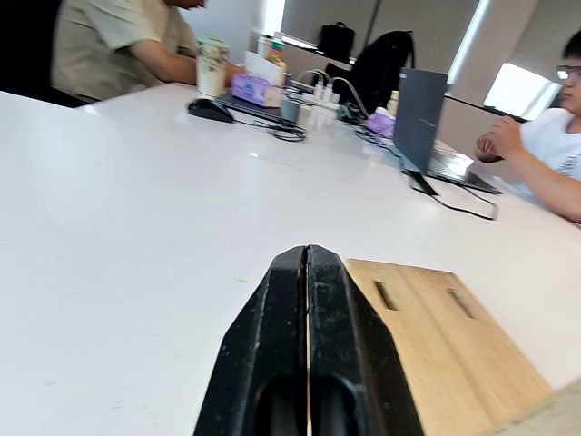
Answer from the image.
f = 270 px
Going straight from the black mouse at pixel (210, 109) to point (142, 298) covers 553 millimeters.
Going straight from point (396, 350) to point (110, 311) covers 218 millimeters.
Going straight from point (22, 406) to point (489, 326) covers 365 millimeters.
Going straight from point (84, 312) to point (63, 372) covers 45 millimeters.
